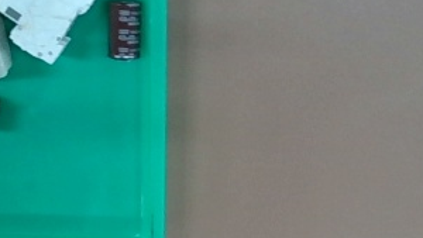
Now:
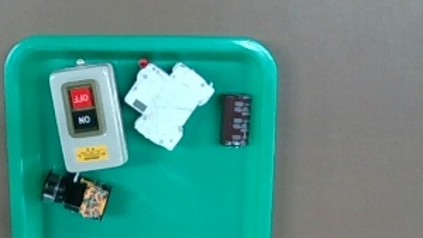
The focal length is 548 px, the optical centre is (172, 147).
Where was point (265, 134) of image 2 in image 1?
[156, 47]
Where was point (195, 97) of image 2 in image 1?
[73, 5]
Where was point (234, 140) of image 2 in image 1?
[122, 52]
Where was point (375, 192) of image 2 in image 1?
[283, 109]
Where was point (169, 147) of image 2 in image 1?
[49, 60]
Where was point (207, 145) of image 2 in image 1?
[97, 56]
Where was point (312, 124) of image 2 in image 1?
[213, 35]
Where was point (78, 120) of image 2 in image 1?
out of view
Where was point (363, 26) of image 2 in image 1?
out of view
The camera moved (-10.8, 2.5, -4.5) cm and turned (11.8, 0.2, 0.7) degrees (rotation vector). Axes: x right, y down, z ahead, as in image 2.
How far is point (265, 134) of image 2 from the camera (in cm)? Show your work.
In image 1: (156, 47)
Lens distortion: small
Without the rotation = (156, 47) rotated by (-11.8, -0.2, -0.7) degrees = (154, 161)
Parallax in x = 154 − 265 = -111 px
Pixels from centre = 154 − 172 = -18 px
Depth = (focal length × move right − pixels from centre × move ahead) ÷ parallax = (548 × (-10.8) − (-18) × (-4.5)) ÷ (-111) = (-5918.4 − 81) ÷ (-111) = -5999.4 ÷ (-111) = 54.0 cm
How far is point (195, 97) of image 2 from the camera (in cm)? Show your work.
In image 1: (73, 5)
Lens distortion: small
Without the rotation = (73, 5) rotated by (-11.8, -0.2, -0.7) degrees = (73, 122)
Parallax in x = 73 − 195 = -122 px
Pixels from centre = 73 − 172 = -99 px
Depth = (focal length × move right − pixels from centre × move ahead) ÷ parallax = (548 × (-10.8) − (-99) × (-4.5)) ÷ (-122) = (-5918.4 − 445.5) ÷ (-122) = -6363.9 ÷ (-122) = 52.2 cm
